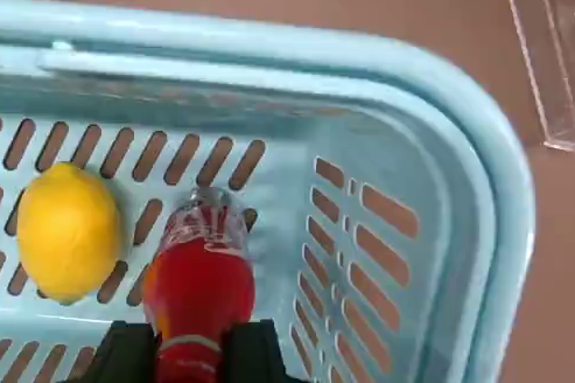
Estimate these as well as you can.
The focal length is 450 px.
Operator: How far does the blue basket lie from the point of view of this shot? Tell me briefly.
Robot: Somewhere near 5.0 in.
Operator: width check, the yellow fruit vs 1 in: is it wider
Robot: yes
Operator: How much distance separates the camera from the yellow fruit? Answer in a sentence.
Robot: I'd estimate 10.0 in.
